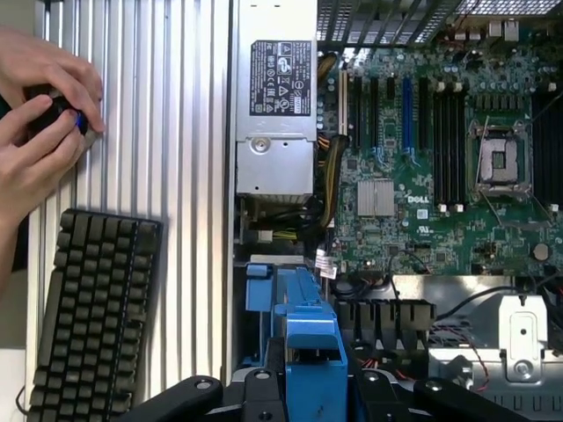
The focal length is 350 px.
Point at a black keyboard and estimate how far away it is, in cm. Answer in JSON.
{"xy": [89, 317], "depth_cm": 40.8}
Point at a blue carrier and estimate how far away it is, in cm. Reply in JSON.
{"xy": [308, 338], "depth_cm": 12.4}
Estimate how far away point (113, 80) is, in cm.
45.0
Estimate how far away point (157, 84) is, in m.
0.449
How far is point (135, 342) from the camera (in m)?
0.407
